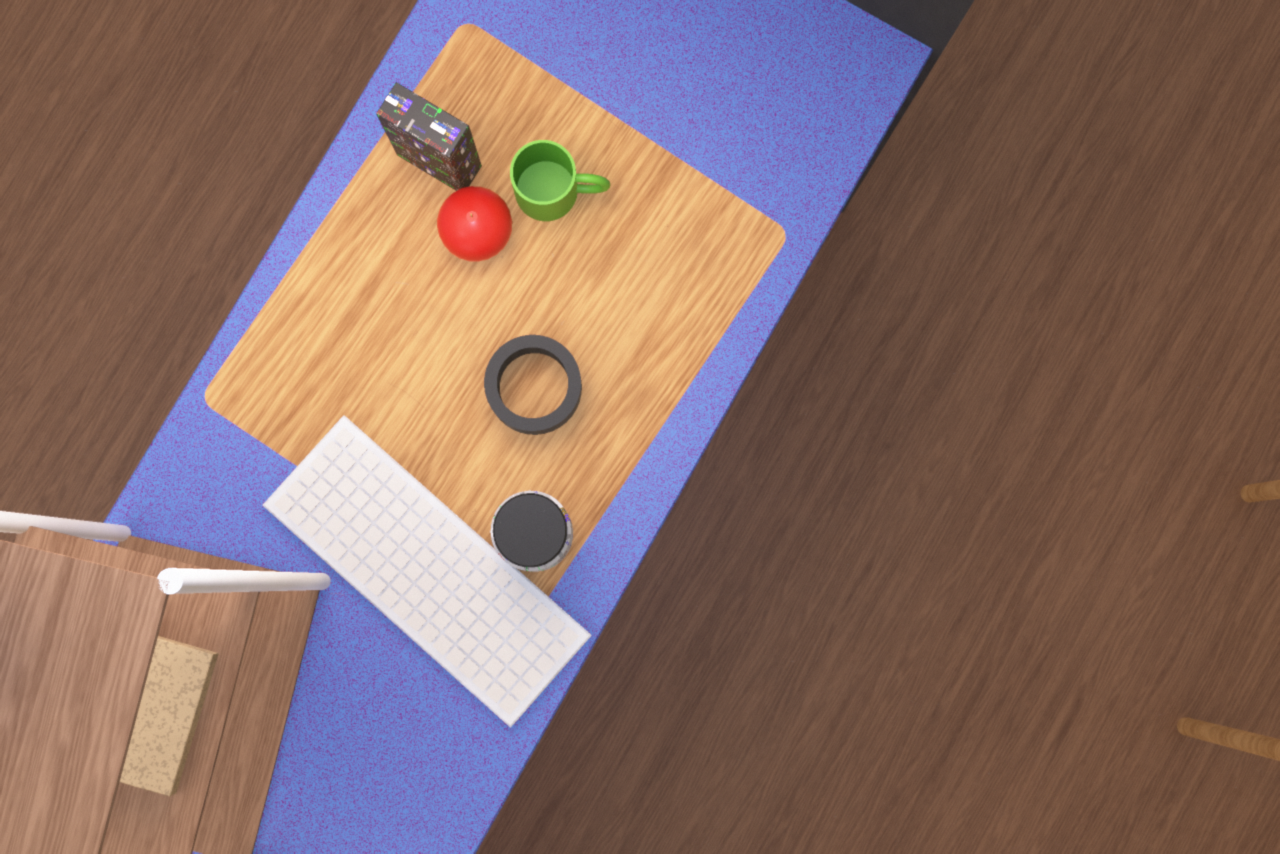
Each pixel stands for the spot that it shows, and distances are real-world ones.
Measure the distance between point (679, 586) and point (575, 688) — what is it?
22.6 centimetres

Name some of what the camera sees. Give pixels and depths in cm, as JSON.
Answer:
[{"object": "mug", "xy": [549, 180], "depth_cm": 188.0}]

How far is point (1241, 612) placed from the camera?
267.6 cm

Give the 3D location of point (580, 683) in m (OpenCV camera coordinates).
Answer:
(-0.093, 0.399, 2.651)

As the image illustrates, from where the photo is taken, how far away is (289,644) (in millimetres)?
1826

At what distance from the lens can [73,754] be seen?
1.198 m

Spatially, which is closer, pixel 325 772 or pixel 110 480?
pixel 325 772

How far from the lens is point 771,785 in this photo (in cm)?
264.1

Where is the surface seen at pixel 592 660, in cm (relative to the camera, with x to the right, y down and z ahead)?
(-7.4, 36.3, 265.4)

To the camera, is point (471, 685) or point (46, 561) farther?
point (471, 685)

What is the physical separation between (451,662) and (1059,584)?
1214 millimetres

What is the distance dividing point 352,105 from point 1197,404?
1427 millimetres

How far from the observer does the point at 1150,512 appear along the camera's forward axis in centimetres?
268.8

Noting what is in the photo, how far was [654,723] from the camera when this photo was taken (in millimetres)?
2647

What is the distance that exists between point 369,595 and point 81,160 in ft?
4.036

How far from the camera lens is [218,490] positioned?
1.848m

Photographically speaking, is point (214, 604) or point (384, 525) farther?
point (384, 525)

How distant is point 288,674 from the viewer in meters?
1.823
